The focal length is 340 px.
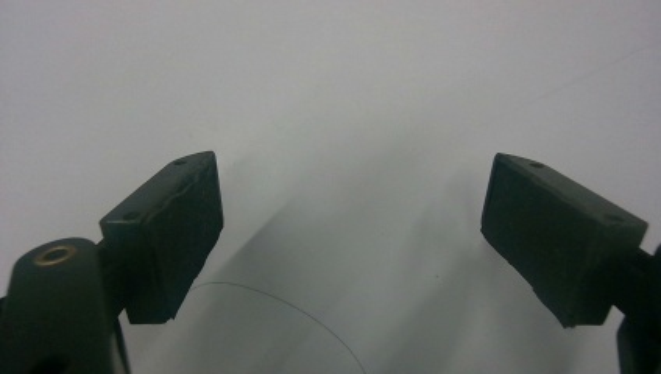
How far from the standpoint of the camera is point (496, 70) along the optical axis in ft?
0.462

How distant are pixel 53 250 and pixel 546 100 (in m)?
0.161

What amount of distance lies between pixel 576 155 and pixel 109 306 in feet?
0.473

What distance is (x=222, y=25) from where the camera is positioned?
0.160 meters

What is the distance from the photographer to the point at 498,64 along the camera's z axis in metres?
0.143

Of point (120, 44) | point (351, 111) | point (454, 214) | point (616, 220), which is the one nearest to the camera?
point (616, 220)

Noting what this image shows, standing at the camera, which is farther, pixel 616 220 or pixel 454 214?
pixel 454 214

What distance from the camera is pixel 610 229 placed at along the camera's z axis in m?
0.063

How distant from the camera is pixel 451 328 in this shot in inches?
3.74

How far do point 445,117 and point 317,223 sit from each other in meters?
0.065

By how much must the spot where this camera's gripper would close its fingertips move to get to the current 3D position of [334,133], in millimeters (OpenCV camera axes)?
(-3, -16, 21)

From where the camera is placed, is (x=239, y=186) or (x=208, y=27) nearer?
(x=239, y=186)

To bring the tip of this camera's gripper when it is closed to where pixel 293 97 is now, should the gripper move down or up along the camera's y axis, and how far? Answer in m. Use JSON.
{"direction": "up", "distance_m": 0.032}

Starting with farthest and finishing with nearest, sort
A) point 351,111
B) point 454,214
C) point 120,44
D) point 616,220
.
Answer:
point 120,44, point 351,111, point 454,214, point 616,220

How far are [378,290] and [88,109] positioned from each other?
0.439 ft

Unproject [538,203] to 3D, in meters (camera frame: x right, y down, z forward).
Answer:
(0.048, 0.004, 0.077)

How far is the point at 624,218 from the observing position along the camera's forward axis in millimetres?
65

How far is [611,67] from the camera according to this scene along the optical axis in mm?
140

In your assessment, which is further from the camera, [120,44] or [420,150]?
[120,44]

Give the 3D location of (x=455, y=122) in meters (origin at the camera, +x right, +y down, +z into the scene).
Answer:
(0.048, -0.025, 0.129)

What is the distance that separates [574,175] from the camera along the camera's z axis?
11.7 cm

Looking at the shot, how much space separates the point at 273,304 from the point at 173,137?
0.075 meters

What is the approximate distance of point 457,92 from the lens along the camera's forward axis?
13.6 cm

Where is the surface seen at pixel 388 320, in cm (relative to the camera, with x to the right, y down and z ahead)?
(1.7, 3.8, 9.6)

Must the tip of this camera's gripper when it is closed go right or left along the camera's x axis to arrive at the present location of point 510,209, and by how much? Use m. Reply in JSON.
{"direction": "right", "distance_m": 0.041}

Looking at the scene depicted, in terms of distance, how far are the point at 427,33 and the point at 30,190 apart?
0.170 m

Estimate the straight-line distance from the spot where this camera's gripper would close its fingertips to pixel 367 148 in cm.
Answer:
2.1
